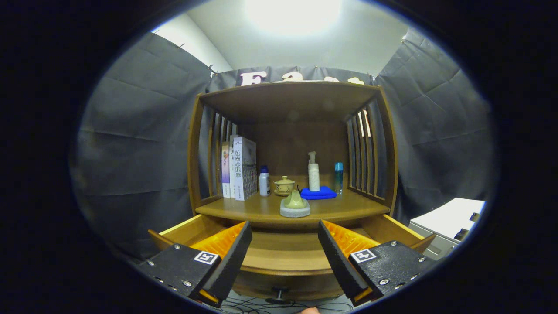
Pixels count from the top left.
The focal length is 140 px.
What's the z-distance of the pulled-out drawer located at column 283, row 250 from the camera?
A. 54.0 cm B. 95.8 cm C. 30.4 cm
C
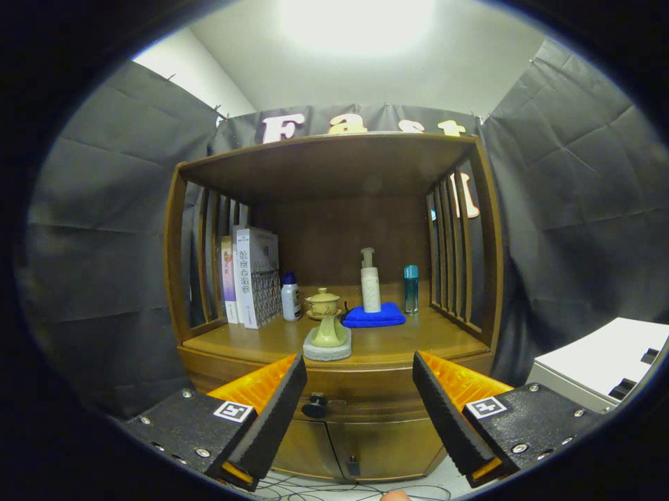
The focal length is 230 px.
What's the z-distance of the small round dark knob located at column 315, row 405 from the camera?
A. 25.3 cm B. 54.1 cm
A
